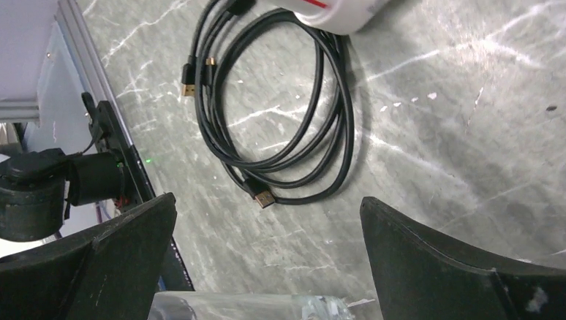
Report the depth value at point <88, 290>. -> 8.2 centimetres.
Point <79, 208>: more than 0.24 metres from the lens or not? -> Yep.
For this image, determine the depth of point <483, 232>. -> 17.8 centimetres.
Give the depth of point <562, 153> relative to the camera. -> 15.3 centimetres.
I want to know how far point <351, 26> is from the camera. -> 18.6 centimetres.
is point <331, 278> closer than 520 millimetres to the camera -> Yep.
